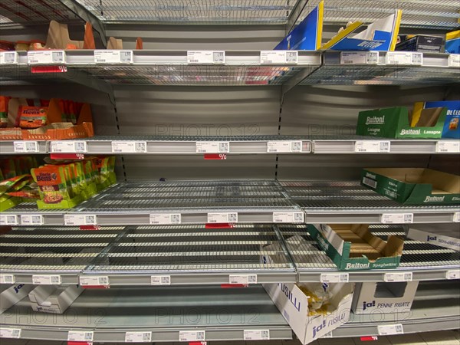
The green buitoni box at <356, 246>: how wide in centimetres? Number only.
Answer: 19.2
Roughly how long would you say the price label strip at <279, 57> is in centimetres? Number only.
Answer: 11.7
how far away is the price label strip at <279, 57> from the camera in this shot
Measure in centimetres. Number only.
Answer: 88.7
